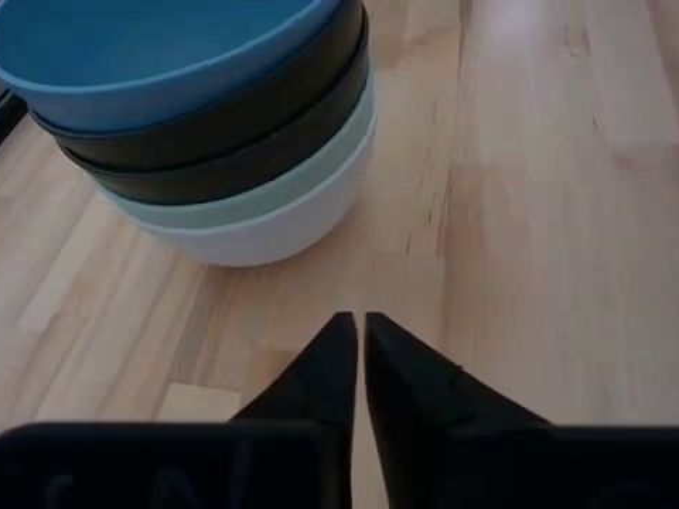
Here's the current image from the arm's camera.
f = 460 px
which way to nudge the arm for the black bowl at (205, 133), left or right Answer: Left
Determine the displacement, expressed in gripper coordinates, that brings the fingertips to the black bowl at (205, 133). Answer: Left 5.1 centimetres / up 4.2 centimetres / forward 6.6 centimetres
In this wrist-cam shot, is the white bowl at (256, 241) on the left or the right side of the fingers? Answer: Left
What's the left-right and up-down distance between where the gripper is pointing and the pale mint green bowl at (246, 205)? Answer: Left 4.2 centimetres / up 1.2 centimetres
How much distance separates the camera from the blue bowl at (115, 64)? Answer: 23.1 centimetres
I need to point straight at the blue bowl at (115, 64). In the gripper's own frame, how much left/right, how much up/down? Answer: Left 11.7 centimetres / up 7.0 centimetres
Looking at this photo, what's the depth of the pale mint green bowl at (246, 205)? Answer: 18.8 centimetres
